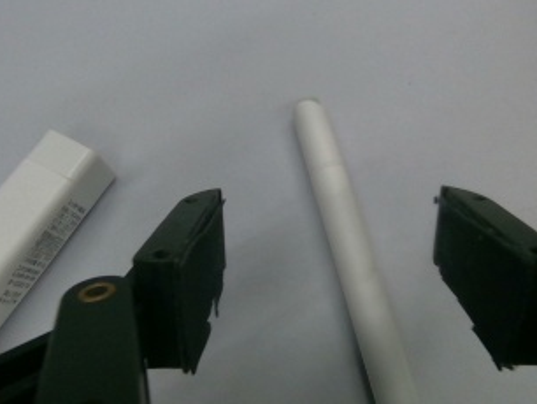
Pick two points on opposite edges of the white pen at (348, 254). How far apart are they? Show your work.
Physical size ≈ 1.2 cm
Endpoints: (333, 259), (370, 248)
Size in pixels = sqrt((370 - 333)^2 + (259 - 248)^2) = 39 px
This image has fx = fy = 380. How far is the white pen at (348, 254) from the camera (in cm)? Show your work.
Distance = focal length * physical size / size in pixels = 380 * 1.2 / 39 = 11.7 cm
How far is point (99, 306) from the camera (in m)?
0.06
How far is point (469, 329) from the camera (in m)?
0.12
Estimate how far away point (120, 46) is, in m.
0.16
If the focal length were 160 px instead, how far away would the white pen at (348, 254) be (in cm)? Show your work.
Distance = focal length * physical size / size in pixels = 160 * 1.2 / 39 = 4.9 cm
